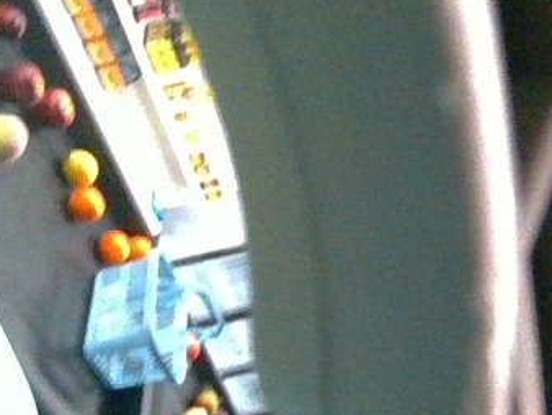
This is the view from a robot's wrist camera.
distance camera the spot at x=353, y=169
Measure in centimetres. Approximately 4.7 cm.
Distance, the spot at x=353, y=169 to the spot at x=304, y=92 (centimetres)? Estimated: 0.7 cm.
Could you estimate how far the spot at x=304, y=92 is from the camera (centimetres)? The depth is 4.6 cm.
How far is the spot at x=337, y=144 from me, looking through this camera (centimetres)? That's 4.7 cm.
